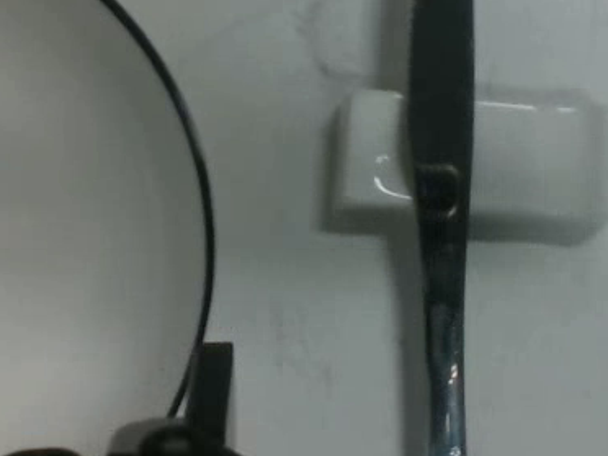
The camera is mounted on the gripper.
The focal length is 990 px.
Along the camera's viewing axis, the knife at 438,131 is 249 mm out.
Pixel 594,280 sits 267 mm from the camera.
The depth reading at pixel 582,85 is 271 mm.
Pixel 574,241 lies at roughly 267 mm from the camera.
